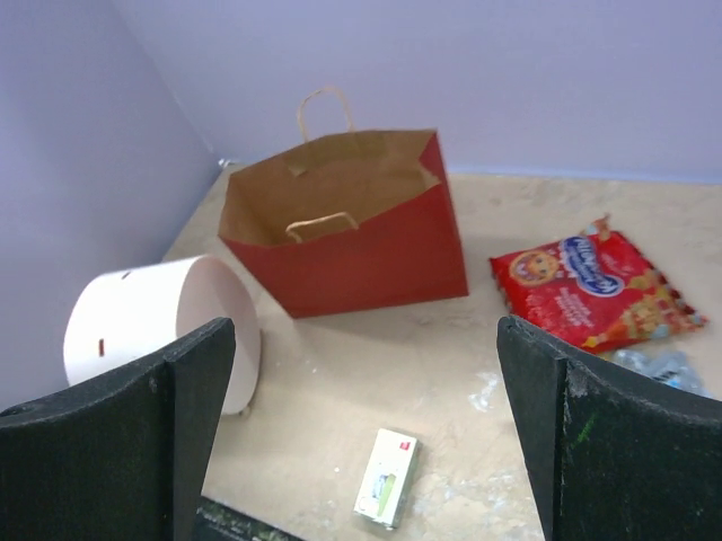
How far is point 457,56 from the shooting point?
72.5 cm

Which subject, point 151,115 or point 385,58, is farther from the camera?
point 151,115

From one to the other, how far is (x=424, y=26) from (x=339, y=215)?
14.36 inches

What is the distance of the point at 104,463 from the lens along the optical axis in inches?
3.02

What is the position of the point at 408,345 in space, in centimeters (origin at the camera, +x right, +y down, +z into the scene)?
(6.5, 11.1, 71.6)

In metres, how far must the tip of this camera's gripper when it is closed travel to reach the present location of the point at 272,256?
0.467

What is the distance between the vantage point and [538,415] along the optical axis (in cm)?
11.5

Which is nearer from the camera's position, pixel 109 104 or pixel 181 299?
pixel 181 299

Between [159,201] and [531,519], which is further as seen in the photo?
[159,201]

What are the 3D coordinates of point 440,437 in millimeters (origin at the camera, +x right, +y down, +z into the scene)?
(102, 228, 623)

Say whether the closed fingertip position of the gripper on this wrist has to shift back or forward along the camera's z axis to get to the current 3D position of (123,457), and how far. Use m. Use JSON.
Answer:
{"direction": "back", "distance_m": 0.067}

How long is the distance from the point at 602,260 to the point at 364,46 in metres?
0.530

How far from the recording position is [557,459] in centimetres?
10.3

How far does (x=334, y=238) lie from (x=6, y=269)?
61.7cm

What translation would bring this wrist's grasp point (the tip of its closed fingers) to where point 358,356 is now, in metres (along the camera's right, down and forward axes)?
(-0.016, 0.116, 0.579)

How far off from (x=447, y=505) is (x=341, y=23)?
2.507 feet

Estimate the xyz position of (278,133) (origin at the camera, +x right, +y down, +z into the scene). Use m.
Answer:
(-0.210, -0.332, 1.025)

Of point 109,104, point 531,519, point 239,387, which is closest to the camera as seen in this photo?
point 531,519

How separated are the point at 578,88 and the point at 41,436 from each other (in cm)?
80.9

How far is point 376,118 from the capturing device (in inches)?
35.09

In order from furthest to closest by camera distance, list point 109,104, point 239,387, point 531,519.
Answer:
1. point 109,104
2. point 239,387
3. point 531,519

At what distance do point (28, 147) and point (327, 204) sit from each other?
1.769 feet

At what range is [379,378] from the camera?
2.290 ft

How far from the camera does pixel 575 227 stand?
0.755 metres

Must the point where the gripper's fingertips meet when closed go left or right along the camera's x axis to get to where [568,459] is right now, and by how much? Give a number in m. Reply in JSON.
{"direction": "right", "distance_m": 0.046}

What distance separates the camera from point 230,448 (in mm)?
701

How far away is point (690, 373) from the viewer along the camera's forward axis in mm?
576
